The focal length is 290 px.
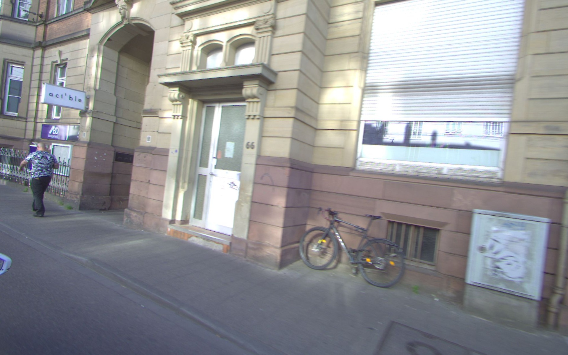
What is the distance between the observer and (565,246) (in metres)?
3.64

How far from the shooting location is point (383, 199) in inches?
192

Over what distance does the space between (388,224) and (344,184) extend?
3.21ft

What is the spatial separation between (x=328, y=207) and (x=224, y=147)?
2.40 m

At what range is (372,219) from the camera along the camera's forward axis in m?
4.92

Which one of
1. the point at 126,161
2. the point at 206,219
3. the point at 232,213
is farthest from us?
the point at 126,161

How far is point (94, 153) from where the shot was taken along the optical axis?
8245 millimetres

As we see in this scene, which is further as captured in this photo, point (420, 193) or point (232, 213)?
point (232, 213)

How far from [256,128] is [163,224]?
9.42 ft

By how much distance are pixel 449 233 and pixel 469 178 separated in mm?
916

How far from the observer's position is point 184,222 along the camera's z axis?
6267 millimetres

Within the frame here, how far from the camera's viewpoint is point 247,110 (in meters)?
5.16

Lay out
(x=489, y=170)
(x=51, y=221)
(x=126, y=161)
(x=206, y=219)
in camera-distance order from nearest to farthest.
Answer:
(x=489, y=170), (x=206, y=219), (x=51, y=221), (x=126, y=161)

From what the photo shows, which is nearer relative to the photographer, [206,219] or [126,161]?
[206,219]

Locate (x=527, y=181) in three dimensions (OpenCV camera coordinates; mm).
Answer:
(3316, -57, 3993)

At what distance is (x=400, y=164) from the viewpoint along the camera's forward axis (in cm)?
509

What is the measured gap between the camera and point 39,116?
39.1 feet

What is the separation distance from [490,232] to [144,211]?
6455 millimetres

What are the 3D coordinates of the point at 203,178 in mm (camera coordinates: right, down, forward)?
(-1723, -140, 6190)

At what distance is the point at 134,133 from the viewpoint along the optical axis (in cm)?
937

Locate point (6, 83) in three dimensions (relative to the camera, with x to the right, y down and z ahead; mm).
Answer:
(-11642, -4095, 12206)

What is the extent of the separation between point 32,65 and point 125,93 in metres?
6.85

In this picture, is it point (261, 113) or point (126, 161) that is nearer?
point (261, 113)
